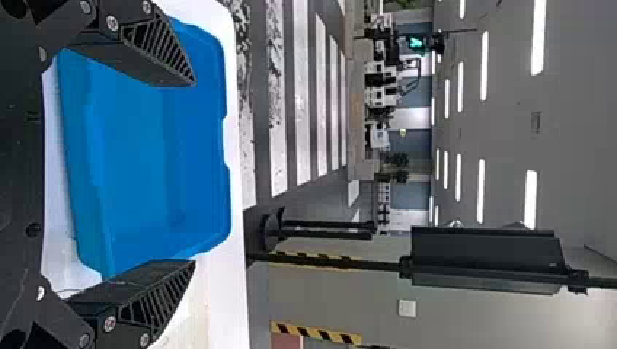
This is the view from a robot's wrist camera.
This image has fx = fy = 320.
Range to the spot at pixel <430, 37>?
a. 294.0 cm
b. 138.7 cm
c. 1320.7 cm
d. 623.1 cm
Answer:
d. 623.1 cm
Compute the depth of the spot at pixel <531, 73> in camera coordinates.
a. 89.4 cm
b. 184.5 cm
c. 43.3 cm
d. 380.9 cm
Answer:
d. 380.9 cm
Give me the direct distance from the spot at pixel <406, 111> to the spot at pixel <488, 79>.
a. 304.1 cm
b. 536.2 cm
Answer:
b. 536.2 cm
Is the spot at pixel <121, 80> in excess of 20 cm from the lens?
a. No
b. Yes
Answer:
b. Yes
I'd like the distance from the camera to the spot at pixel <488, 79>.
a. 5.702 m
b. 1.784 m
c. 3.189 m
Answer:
a. 5.702 m
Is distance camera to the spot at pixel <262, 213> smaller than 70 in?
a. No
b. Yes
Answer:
a. No
